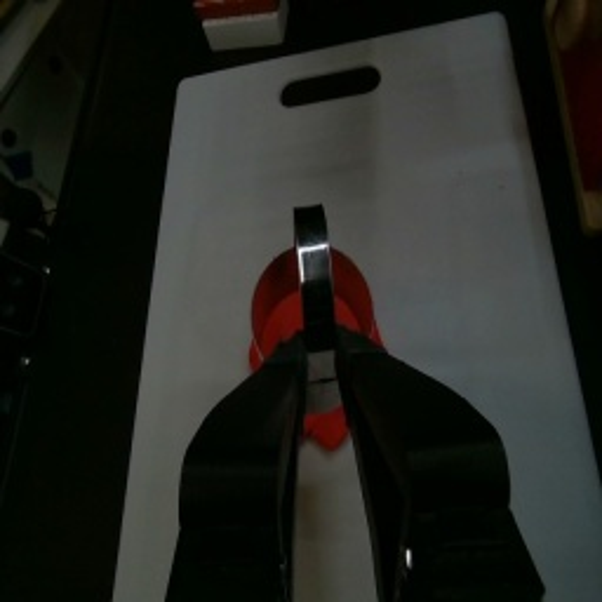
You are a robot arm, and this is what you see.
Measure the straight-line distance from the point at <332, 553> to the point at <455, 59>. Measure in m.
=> 0.277 m
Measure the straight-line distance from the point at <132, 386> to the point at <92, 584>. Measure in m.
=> 0.092 m
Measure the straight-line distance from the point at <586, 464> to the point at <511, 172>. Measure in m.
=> 0.141 m
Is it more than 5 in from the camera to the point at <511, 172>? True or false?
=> true
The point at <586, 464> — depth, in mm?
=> 192 mm
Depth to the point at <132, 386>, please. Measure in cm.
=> 25.8 cm
